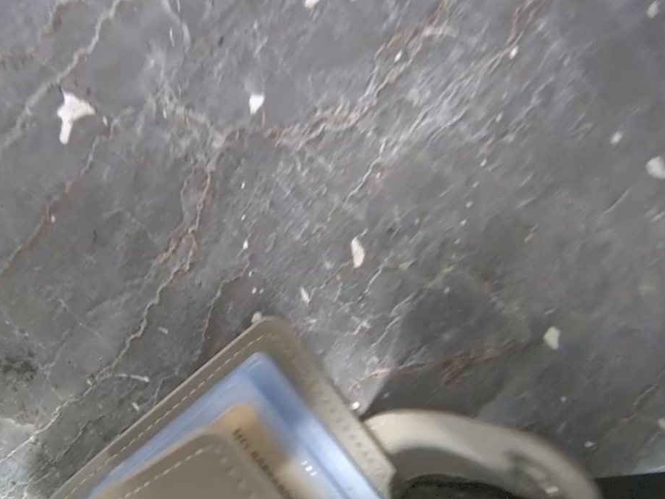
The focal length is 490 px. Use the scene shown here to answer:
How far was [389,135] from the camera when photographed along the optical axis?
13.4 centimetres

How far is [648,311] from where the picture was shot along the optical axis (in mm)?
158

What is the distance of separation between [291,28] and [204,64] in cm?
2.3

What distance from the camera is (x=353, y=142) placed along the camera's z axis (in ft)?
0.432

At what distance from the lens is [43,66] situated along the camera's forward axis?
11.0 centimetres

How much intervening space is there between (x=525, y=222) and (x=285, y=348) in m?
0.072

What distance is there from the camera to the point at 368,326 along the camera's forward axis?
13.7 centimetres

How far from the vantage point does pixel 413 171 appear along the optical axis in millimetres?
136

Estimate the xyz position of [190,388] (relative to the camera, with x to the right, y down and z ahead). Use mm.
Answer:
(-39, 35, 125)

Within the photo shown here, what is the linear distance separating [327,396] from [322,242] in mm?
40

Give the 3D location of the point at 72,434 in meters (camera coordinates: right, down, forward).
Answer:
(-0.071, 0.047, 0.119)

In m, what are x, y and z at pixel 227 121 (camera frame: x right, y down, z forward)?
(-0.027, -0.030, 0.123)

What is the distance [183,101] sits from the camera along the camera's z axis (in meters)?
0.120

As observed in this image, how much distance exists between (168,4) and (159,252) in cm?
5.6

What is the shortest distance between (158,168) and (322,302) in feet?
0.178

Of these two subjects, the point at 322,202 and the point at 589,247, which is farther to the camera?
the point at 589,247

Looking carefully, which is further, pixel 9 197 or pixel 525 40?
pixel 525 40

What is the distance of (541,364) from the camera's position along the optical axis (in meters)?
0.151

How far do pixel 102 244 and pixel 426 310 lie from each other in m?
0.088

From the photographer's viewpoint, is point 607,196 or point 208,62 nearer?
point 208,62

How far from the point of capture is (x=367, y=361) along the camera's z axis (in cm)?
13.8
